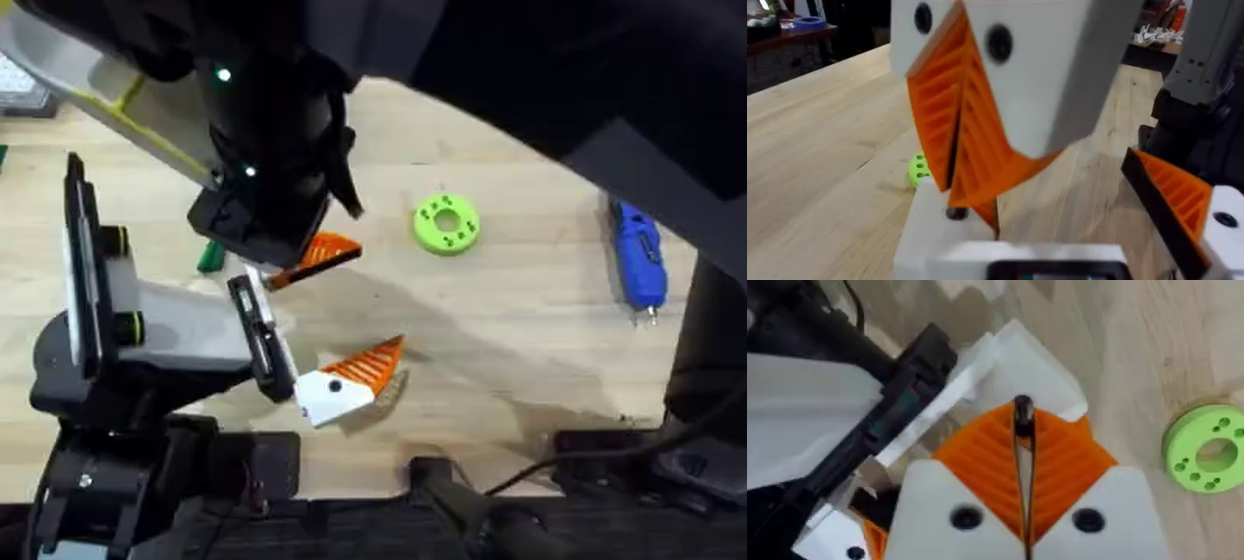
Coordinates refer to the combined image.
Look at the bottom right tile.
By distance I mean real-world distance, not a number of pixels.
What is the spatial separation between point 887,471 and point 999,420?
292 mm

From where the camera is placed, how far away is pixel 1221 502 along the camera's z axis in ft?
1.42

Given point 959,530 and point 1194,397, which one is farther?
point 1194,397

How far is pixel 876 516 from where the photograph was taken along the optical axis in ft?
0.83

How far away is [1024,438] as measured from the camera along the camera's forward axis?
7.27 inches

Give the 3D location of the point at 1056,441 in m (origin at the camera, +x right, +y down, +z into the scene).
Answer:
(0.025, 0.009, 0.175)

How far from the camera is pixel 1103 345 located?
368 mm

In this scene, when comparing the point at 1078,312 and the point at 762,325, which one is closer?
the point at 762,325

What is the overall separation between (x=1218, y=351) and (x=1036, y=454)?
268 mm

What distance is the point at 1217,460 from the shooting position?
1.325ft

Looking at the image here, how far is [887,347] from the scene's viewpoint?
0.38 metres

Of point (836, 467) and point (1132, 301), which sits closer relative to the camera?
point (836, 467)

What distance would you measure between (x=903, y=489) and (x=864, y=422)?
5.6cm

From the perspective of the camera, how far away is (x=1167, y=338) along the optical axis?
1.183 ft

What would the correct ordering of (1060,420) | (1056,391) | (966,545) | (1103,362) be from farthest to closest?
(1103,362) → (1056,391) → (1060,420) → (966,545)

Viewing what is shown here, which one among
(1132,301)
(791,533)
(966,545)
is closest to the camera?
(966,545)

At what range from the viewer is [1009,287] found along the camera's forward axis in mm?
352

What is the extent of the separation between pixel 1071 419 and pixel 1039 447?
0.141 feet

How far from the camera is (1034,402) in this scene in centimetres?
20.7

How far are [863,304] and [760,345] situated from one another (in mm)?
191

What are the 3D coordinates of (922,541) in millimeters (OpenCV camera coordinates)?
(-22, 36, 132)

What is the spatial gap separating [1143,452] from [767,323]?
33.8cm

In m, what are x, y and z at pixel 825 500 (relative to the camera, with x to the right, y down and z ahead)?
(-0.090, 0.042, 0.234)
